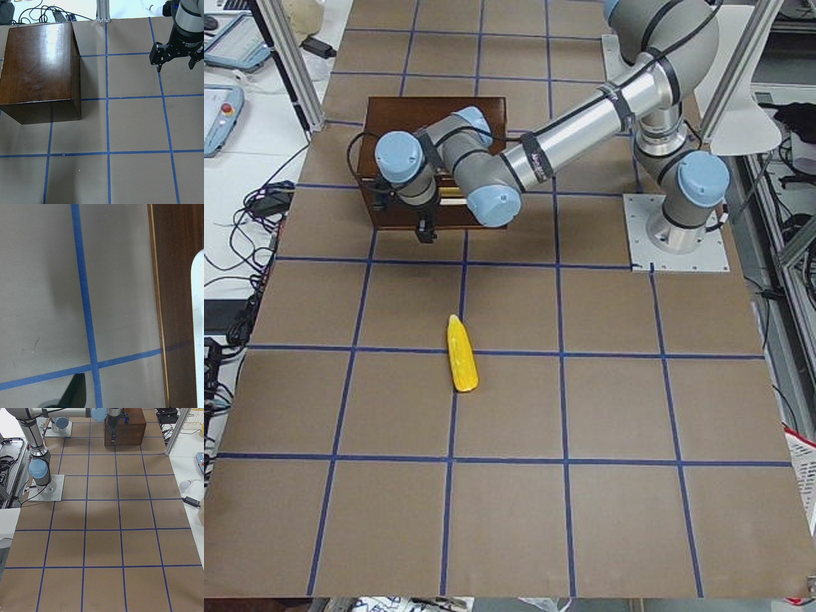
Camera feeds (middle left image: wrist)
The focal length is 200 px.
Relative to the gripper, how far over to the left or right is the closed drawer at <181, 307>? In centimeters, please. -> About 5 centimeters right, I think.
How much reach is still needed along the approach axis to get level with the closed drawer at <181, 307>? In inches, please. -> About 3 inches along the axis.
